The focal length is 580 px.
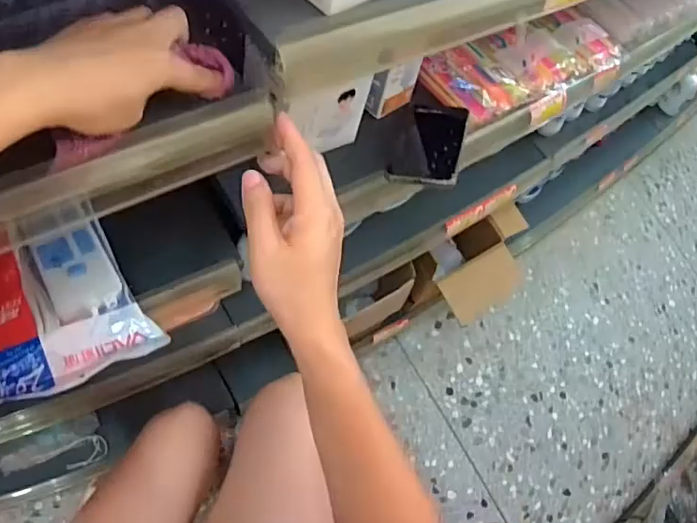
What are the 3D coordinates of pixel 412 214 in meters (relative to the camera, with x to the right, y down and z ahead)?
(0.107, -0.075, 0.950)

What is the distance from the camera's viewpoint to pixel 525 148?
1.075 meters

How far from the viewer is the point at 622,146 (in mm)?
1643

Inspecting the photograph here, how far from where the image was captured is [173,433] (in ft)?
2.433

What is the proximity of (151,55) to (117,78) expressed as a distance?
30 mm

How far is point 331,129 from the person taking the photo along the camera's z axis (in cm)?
60.3

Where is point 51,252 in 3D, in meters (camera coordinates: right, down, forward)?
(-0.292, -0.002, 0.520)

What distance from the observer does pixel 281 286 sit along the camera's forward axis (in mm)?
381

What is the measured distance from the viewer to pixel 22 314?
18.65 inches

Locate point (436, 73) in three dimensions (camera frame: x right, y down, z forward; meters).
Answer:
(0.120, -0.234, 0.713)

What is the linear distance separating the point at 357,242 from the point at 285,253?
57.1cm

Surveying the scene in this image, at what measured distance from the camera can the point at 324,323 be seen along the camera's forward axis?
0.390 metres

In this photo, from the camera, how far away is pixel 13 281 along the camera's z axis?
488 mm

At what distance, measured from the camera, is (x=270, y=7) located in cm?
38.9
